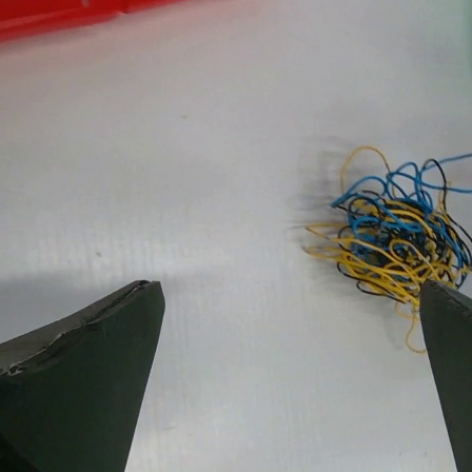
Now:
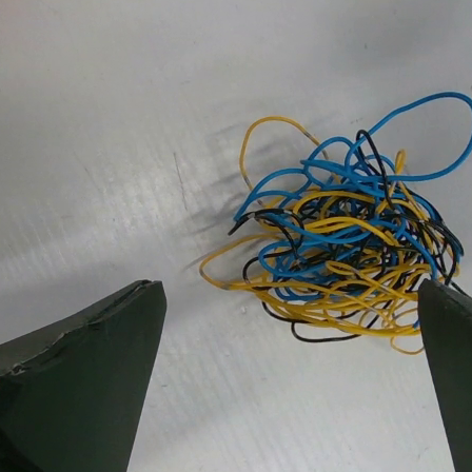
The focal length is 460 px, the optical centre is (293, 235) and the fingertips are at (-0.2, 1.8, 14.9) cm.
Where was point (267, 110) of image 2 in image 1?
[366, 143]
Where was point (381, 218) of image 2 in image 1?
[428, 221]
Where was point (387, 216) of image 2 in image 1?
[431, 220]
